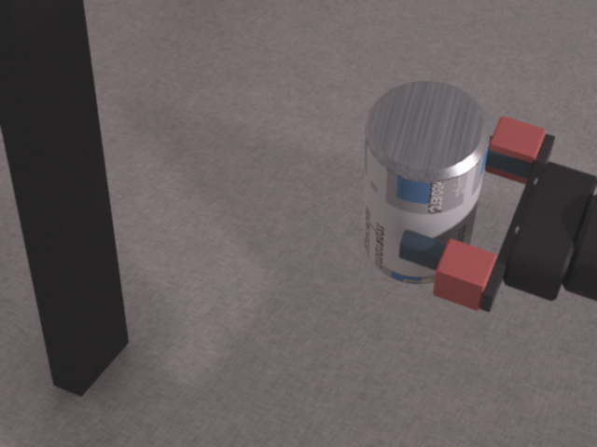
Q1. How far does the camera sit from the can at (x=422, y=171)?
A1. 54.7 centimeters

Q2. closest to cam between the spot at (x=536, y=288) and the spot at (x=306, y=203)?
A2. The spot at (x=536, y=288)

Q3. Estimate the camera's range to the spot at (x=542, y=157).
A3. 60.9 centimeters

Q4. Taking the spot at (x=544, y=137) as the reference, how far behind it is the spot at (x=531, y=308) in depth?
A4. 119.5 centimeters

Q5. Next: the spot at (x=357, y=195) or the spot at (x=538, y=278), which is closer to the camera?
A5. The spot at (x=538, y=278)

